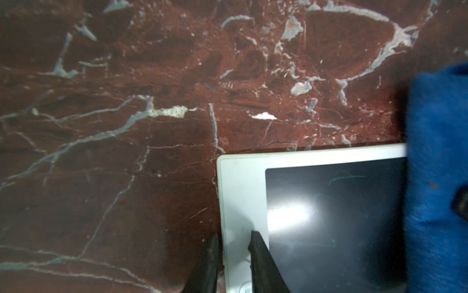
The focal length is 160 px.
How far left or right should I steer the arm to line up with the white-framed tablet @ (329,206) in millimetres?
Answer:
59 mm right
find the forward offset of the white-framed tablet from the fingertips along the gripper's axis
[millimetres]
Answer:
13 mm
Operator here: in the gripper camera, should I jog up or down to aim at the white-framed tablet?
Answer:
up
